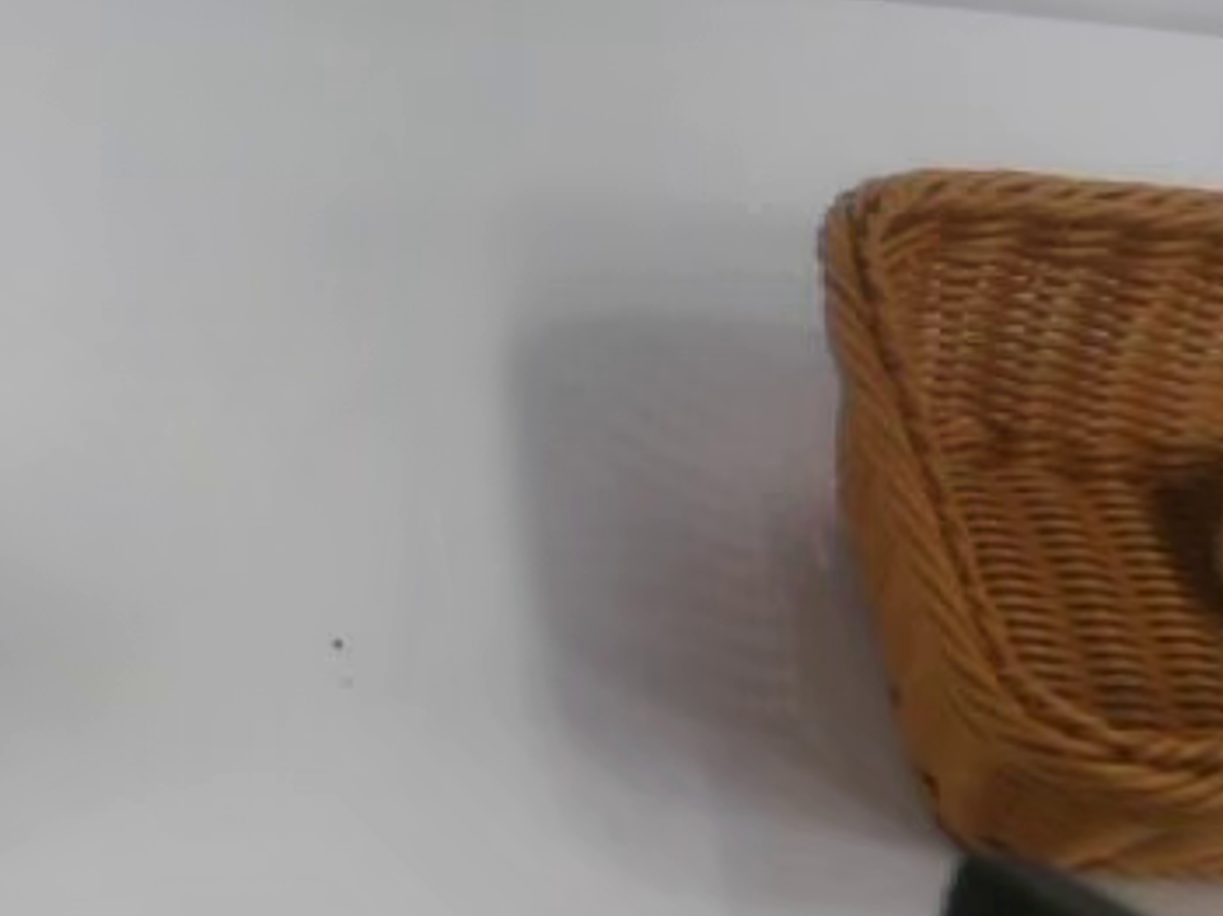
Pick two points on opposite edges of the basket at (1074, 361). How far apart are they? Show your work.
Actual size ~ 17.8 cm
Opposite edges: (1133, 187), (1133, 872)
Apparent size = 872 - 187 = 685 px
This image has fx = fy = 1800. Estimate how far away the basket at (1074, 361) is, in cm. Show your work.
Distance from the camera = focal length * actual size / apparent size = 1800 * 17.8 / 685 = 46.8 cm
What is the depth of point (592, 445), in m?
0.517
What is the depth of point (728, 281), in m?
0.568
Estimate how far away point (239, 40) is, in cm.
61.8
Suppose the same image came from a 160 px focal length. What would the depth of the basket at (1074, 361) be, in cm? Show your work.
Distance from the camera = focal length * actual size / apparent size = 160 * 17.8 / 685 = 4.2 cm
